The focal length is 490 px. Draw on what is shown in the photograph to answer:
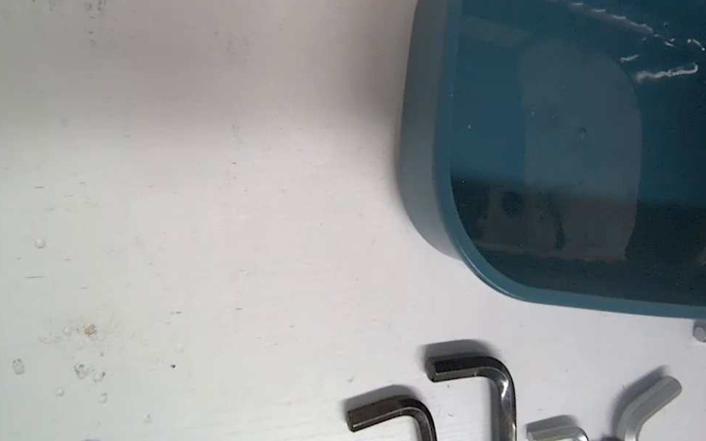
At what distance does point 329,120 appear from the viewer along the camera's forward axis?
9.11 inches

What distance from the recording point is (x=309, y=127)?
22.8cm

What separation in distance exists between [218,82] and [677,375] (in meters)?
0.307

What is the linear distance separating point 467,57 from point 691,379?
23.2cm

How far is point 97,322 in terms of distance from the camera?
0.204 metres

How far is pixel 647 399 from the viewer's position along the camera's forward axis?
0.937ft

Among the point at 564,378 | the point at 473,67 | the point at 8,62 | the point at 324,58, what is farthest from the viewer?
the point at 564,378

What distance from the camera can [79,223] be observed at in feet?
0.657

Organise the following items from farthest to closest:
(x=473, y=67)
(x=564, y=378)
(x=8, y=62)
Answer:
(x=564, y=378)
(x=473, y=67)
(x=8, y=62)

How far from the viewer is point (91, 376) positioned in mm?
204

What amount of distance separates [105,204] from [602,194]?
0.255m

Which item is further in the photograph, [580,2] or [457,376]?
[580,2]

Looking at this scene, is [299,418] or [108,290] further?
[299,418]

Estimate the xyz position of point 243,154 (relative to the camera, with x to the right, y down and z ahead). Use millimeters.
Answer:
(-49, -28, 219)

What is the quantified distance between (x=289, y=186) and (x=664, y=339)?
0.790 ft

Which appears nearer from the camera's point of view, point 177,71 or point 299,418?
point 177,71

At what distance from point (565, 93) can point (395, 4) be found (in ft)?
0.350

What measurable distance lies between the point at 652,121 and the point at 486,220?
0.413 feet

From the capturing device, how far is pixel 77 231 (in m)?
0.200

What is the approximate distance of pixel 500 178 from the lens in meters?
0.258

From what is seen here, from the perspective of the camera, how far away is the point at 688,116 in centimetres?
29.6

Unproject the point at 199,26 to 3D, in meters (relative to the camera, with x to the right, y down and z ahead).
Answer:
(-0.068, -0.080, 0.211)

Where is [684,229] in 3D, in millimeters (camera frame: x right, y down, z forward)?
(199, 4, 297)
